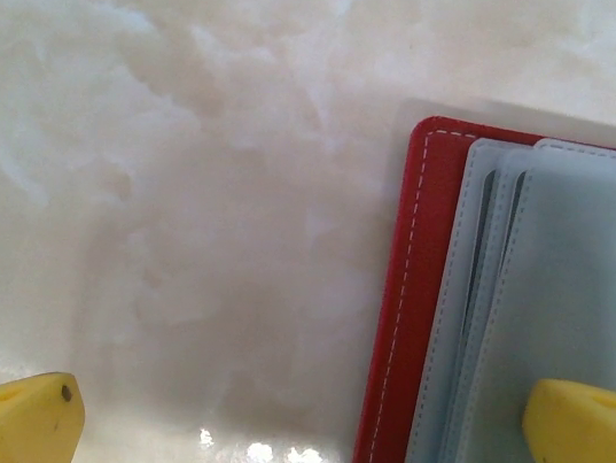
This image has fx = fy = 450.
1. What's the as-the-crow-flies distance from the surface at 111,436 to the sleeves at 584,300? A rough figure will do.
~11 cm.
2. Camera-wise, the surface at 602,393 or the surface at 225,68, which is closer?
The surface at 602,393.
3. The sleeves at 584,300 is how far from the camera? A rough figure will do.
~9 cm.
4. Need depth of the surface at 111,436 from the camera. A rough figure will do.
~11 cm.
5. Less than 14 cm between the lens and the surface at 133,98? Answer yes or no.
Yes.
6. What's the camera's distance to the surface at 335,396? A rough figure will do.
~11 cm.
